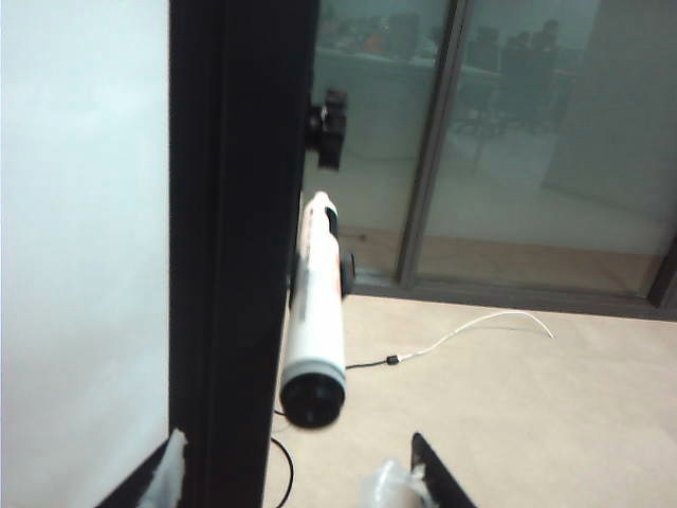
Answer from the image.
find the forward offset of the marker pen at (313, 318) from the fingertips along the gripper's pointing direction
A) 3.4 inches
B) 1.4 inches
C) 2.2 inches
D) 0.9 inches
B

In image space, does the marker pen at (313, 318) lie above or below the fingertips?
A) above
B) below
A

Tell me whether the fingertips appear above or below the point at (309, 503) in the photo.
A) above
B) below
A

